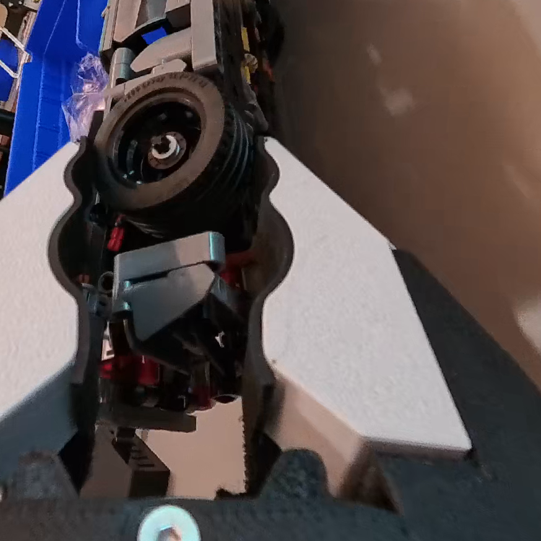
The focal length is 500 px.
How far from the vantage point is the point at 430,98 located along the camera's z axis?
0.685 feet

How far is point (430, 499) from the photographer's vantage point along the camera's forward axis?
65 mm

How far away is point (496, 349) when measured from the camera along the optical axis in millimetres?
84

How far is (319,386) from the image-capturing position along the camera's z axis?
0.242ft

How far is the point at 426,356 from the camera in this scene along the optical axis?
81 mm

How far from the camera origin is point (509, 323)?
0.178 m
